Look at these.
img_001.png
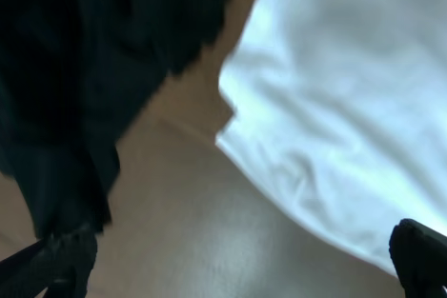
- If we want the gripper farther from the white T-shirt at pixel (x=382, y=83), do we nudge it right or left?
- left
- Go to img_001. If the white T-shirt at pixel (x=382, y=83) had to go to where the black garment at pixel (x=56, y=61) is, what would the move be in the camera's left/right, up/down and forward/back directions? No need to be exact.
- left: 0.28 meters, up: 0.02 meters and forward: 0.00 meters
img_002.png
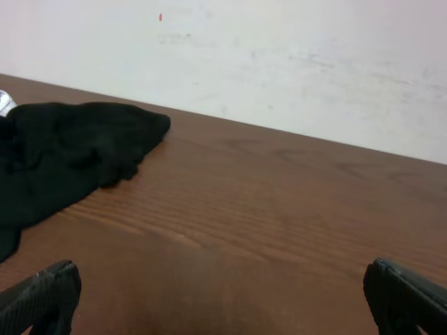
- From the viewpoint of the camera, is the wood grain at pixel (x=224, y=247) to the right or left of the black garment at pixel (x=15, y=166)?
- right
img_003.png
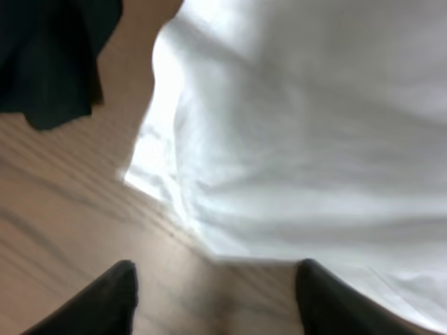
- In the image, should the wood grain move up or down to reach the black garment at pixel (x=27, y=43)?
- up
